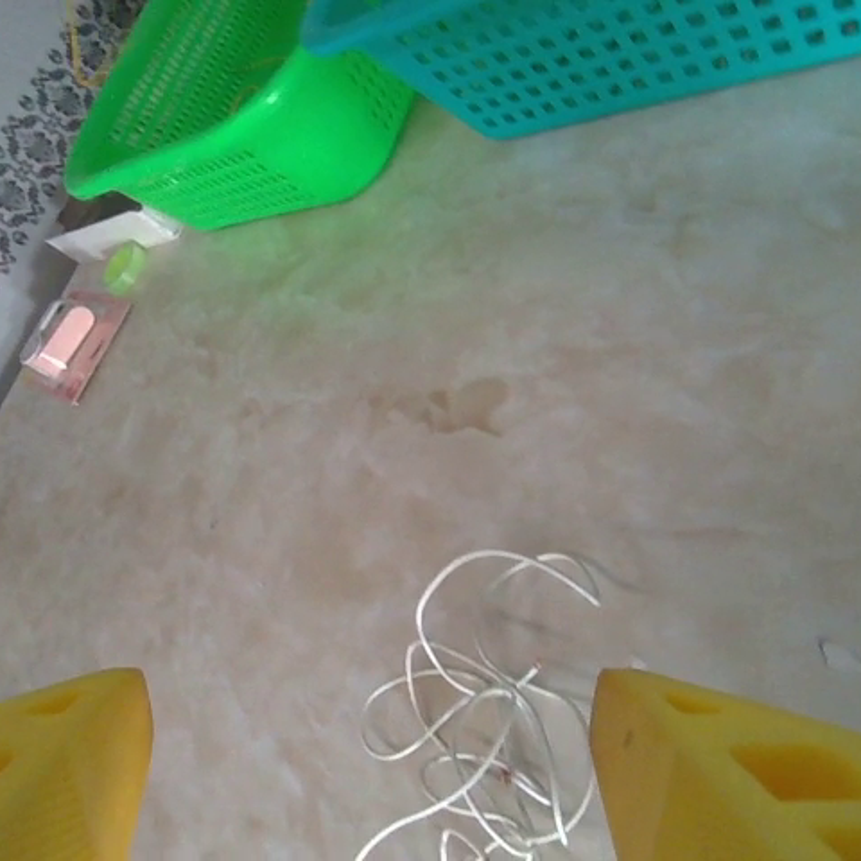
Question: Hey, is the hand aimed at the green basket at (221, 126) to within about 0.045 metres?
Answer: no

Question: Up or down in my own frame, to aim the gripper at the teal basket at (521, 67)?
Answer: up

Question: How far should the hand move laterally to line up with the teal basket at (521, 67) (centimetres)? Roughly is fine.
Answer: right by 6 centimetres

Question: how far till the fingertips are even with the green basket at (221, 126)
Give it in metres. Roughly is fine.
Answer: 0.31 metres

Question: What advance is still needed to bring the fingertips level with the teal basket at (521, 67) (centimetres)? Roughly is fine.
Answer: 26 centimetres

